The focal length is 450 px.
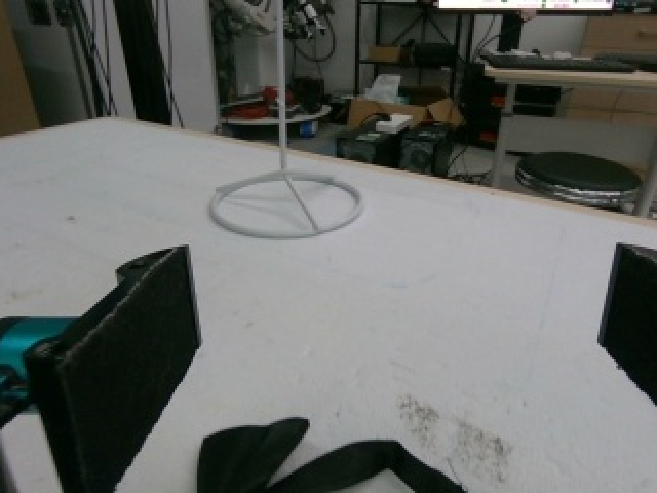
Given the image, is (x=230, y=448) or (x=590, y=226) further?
(x=590, y=226)

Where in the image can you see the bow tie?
(253, 454)

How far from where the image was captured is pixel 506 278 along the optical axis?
0.978ft

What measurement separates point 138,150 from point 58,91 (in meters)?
2.085

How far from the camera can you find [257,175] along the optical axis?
452 millimetres

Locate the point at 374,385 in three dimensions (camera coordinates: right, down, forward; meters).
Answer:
(0.023, 0.067, 0.215)

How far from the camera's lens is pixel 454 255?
1.065ft

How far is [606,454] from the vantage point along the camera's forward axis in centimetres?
18.0

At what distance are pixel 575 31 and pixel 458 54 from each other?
695 mm

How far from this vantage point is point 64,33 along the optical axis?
2061 millimetres

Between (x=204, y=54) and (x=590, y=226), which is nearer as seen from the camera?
(x=590, y=226)

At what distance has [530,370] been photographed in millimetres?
222

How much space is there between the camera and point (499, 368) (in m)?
0.224

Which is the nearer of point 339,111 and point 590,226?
point 590,226

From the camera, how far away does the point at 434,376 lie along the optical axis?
22.0 cm

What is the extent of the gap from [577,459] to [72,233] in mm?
367

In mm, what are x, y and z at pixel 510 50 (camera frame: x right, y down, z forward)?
(685, -737, 1636)

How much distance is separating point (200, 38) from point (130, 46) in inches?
45.94
